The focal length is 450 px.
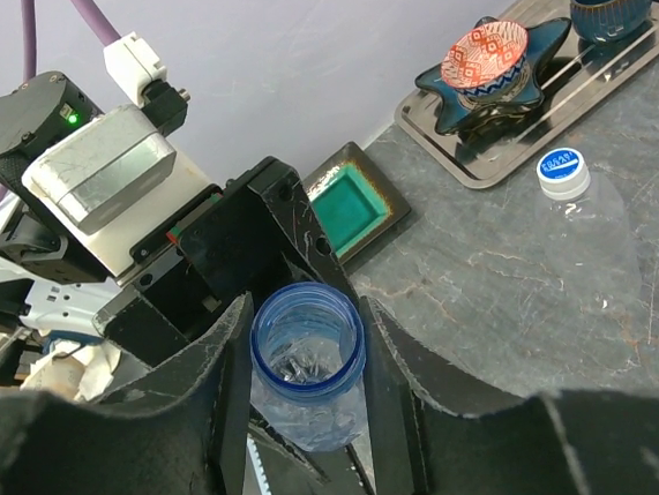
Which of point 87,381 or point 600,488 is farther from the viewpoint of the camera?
point 87,381

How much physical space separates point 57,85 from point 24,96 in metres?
0.022

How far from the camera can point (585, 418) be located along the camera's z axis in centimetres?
3.3

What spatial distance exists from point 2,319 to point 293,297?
45.6 cm

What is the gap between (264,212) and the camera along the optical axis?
0.210 m

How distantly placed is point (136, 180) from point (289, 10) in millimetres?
579

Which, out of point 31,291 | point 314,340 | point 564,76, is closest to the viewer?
point 314,340

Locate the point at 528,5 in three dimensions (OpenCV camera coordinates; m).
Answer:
(0.312, -0.382, 0.710)

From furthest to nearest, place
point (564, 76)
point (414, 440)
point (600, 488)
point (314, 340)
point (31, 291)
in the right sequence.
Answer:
point (564, 76) → point (31, 291) → point (314, 340) → point (414, 440) → point (600, 488)

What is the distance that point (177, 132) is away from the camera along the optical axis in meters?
0.687

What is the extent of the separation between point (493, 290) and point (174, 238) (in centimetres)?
41.6

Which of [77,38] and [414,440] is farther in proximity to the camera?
[77,38]

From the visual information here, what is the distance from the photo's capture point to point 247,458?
59.2 cm

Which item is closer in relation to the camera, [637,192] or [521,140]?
[637,192]

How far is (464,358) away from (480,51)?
424 mm

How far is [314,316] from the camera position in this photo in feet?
0.469

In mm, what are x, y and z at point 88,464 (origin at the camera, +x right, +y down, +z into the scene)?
(-23, 20, 42)

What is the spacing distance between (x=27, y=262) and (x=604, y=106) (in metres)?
0.620

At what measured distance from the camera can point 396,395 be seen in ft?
0.271

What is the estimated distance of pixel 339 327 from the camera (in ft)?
0.465

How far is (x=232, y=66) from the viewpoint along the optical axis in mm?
663

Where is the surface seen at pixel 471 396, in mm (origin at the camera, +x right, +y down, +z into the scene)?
(22, 23, 72)

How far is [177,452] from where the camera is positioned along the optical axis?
5.7 centimetres
